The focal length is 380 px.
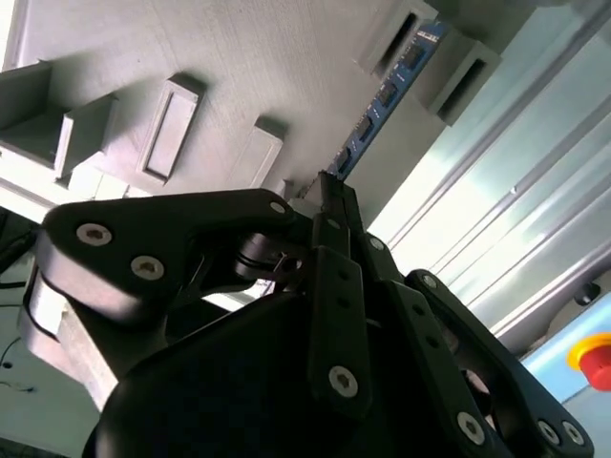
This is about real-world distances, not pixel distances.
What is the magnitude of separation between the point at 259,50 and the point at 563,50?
15.1 centimetres

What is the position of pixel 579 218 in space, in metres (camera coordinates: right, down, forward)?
(0.173, -0.004, 0.235)

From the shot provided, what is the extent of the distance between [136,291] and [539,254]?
0.261 metres

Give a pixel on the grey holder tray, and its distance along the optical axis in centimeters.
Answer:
(240, 58), 18.6 centimeters

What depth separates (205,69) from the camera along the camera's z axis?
0.189 meters

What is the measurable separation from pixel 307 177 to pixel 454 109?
0.281ft

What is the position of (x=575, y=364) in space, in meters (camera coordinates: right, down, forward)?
(0.178, 0.091, 0.246)

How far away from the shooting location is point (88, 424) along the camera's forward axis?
1.679 m

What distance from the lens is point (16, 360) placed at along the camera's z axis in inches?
57.37

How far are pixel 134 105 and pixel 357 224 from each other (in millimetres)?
141

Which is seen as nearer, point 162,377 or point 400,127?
point 162,377

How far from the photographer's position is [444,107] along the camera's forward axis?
178 mm

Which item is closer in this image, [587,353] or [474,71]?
[474,71]

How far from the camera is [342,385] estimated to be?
6.6cm

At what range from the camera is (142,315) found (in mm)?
72

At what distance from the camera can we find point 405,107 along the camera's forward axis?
196mm

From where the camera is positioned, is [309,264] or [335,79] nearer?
[309,264]

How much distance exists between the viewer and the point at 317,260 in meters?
0.097
